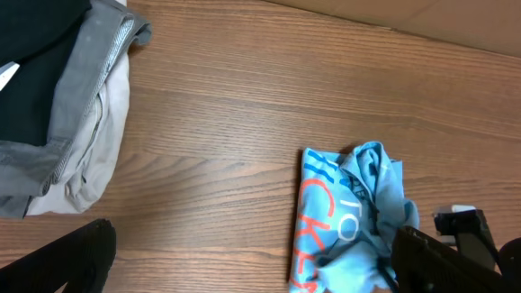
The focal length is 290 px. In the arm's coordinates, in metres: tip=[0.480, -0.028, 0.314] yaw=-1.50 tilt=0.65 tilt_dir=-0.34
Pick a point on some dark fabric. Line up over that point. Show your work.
Dark fabric: at (27, 4)
Spot straight below the gripper: (185, 186)
Gap right in the image ≈ -0.146 m
Gap up in the image ≈ 0.158 m
Image right, in the arm's axes = (cos(yaw), sin(yaw)) = (cos(-1.50), sin(-1.50)) = (0.071, -0.997)
Image up, in the arm's axes = (-sin(yaw), cos(yaw)) = (0.997, 0.071)
Move = gap right × image right + gap up × image up = -0.146 × (0.071, -0.997) + 0.158 × (0.997, 0.071) = (0.147, 0.157) m
Goal = tip + move = (0.480, -0.028) + (0.147, 0.157) = (0.627, 0.129) m
Distance to move = √(0.147² + 0.157²) = 0.215 m
Lined up already (within 0.02 m)? 0.215 ≥ 0.02, so no
